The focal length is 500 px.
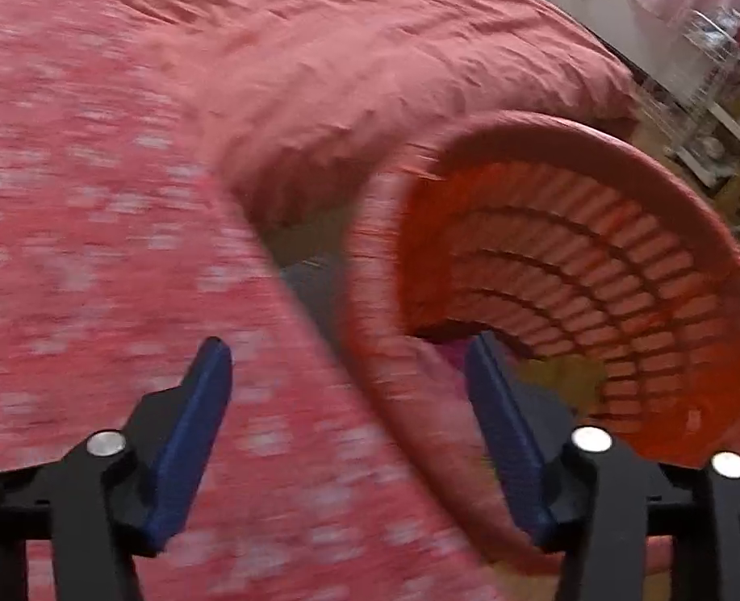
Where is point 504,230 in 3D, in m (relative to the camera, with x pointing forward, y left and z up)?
(0.368, -0.103, 0.052)

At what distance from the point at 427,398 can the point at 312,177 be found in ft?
1.554

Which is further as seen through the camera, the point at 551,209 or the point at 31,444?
the point at 551,209

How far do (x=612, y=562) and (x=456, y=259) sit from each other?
33.0 centimetres

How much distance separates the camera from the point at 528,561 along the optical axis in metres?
0.164

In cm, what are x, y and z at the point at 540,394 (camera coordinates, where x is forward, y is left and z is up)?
(9.5, -3.4, -1.9)

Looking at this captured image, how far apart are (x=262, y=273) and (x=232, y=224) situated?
1.04 inches

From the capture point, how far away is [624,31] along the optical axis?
6.206 feet

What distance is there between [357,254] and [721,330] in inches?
10.25

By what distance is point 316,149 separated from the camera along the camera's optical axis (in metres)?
0.594

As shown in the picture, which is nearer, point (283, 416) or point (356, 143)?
point (283, 416)

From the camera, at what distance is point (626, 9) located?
5.964 feet

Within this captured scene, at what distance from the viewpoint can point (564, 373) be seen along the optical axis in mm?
411

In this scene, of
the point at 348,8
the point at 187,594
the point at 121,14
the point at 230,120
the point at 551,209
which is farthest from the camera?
the point at 348,8

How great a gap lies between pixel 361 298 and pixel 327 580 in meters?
0.110

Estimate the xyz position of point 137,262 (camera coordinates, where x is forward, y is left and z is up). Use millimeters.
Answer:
(173, 87, 12)

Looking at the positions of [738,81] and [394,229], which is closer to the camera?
[394,229]

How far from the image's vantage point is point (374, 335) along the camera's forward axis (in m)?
0.193

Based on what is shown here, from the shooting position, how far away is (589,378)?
0.400m

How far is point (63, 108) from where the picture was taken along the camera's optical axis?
20.5 centimetres

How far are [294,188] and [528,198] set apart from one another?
1.112 ft

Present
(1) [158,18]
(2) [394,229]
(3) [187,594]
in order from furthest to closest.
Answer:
(1) [158,18] → (2) [394,229] → (3) [187,594]

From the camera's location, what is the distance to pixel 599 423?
0.392 metres
